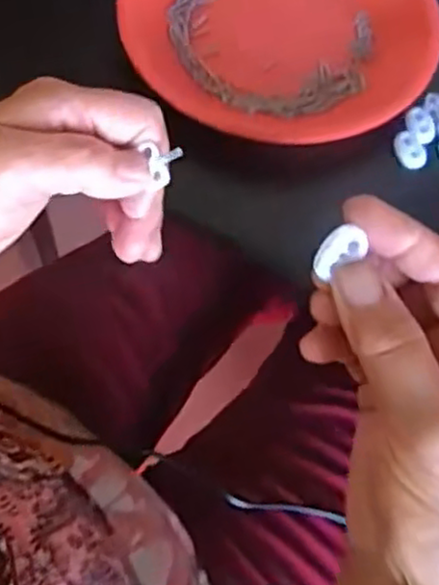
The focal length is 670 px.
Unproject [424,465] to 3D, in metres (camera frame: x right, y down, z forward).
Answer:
(0.061, 0.049, 0.224)

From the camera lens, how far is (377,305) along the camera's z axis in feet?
0.79

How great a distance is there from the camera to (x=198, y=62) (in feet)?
1.32

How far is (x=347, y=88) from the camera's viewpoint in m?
0.41

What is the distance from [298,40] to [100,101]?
0.21 metres

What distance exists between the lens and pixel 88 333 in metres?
0.52

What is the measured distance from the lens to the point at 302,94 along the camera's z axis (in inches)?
15.77

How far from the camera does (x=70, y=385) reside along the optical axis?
1.661 ft

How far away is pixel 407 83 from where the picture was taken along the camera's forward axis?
1.238ft

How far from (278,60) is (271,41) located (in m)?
0.02

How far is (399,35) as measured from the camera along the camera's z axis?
40.6 cm

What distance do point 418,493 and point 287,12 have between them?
1.024 ft

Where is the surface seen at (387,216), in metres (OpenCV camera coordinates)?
(0.059, -0.028, 0.244)

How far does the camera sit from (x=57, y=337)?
518 millimetres

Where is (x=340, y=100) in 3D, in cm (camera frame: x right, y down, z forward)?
(7.3, -11.6, 39.6)

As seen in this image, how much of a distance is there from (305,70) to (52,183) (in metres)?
0.23

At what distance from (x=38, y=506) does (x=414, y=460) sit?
0.17 meters

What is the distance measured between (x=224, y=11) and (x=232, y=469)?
0.32 metres
